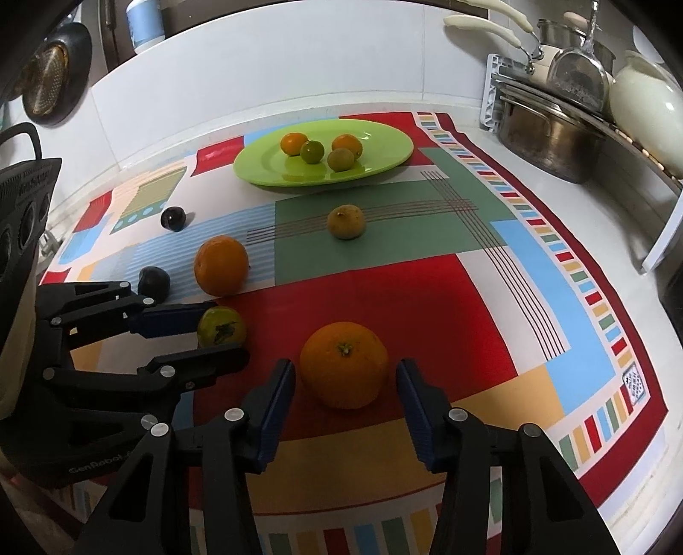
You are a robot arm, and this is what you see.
If the robot turned its wrist camera as little as possible so that the steel pot @ (x=527, y=133) just slipped out of view, would it turn left or right? Left.
In a depth image where larger numbers mean farther from the camera, which would have the smaller value, the yellow fruit @ (x=345, y=220) or the large orange @ (x=345, y=361)? The large orange.
With a dark bar growing down from the image's top, would the large orange @ (x=345, y=361) stay uncovered longer than the yellow fruit @ (x=345, y=220)? Yes.
